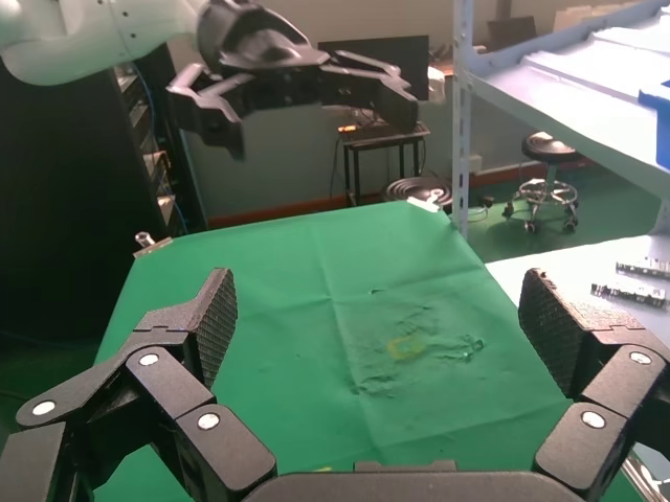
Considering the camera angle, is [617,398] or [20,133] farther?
[20,133]

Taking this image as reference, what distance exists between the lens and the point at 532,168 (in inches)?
112.09

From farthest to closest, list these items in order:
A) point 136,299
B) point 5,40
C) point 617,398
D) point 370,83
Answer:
1. point 136,299
2. point 5,40
3. point 370,83
4. point 617,398

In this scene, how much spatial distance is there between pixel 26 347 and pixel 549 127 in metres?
2.238

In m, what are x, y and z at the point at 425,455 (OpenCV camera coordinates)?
(0.095, 0.215, 0.472)

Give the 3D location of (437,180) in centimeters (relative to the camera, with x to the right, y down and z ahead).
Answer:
(43.4, -30.0, 192.8)

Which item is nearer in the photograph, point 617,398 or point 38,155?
point 617,398

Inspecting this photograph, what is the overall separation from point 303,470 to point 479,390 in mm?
223

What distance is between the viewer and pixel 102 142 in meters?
1.632

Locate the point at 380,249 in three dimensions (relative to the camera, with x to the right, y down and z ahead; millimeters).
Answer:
(82, -3, 812)

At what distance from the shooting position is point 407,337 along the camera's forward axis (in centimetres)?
62.3

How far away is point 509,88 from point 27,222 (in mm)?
1752

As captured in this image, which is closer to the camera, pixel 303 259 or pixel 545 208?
pixel 303 259

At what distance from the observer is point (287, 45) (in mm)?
338

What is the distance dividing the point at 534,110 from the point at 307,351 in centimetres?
41.1

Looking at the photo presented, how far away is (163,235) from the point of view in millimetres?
1841

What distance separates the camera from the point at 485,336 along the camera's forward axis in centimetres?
60.7

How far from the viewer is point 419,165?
2.447 m

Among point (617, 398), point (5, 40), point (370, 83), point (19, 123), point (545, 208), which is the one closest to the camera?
point (617, 398)

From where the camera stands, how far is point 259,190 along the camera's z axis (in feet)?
8.196

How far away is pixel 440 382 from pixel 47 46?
60.0cm

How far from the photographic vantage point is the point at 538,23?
8.549 feet

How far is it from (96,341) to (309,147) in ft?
4.452
